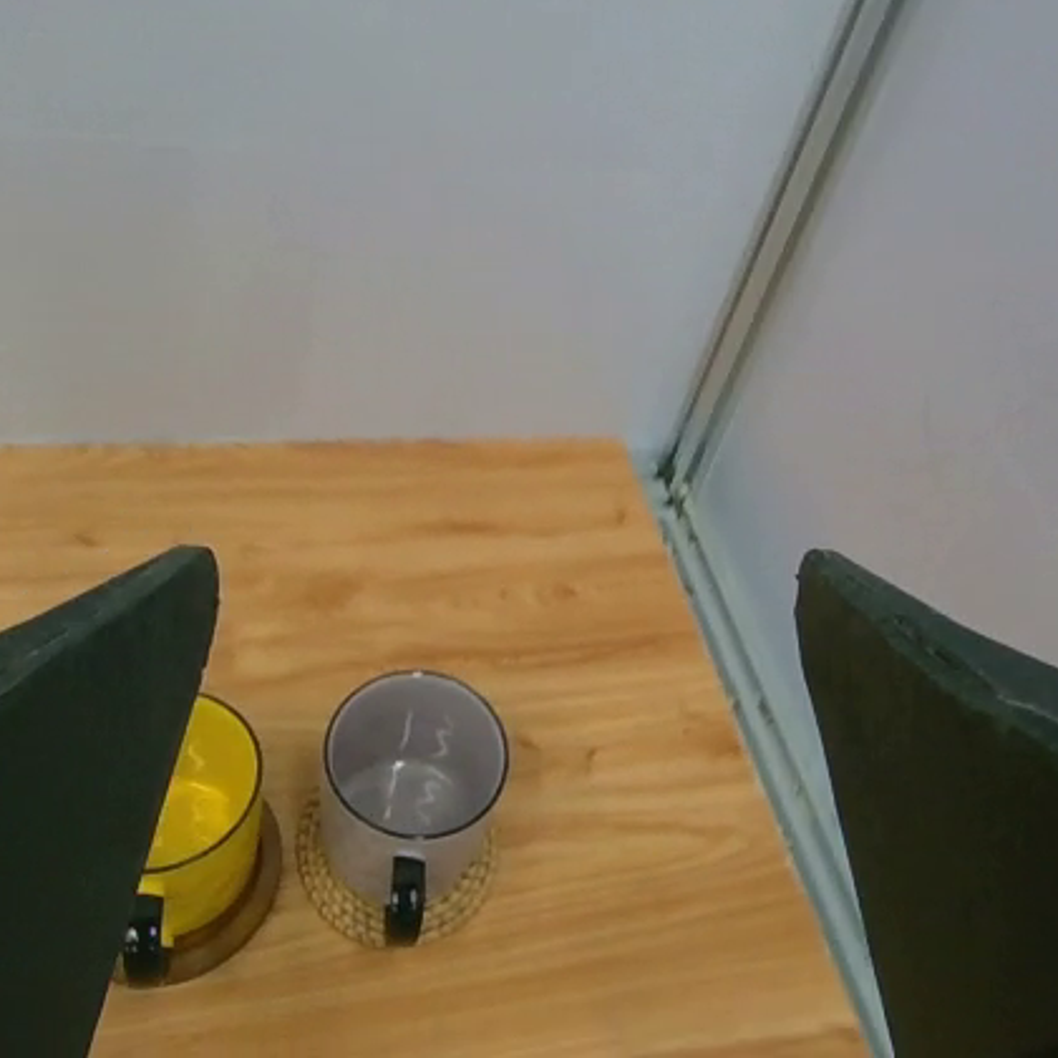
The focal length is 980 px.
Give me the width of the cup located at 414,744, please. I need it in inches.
3.2 inches
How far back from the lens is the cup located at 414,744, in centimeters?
51.2 centimeters
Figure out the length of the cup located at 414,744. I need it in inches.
4.9 inches
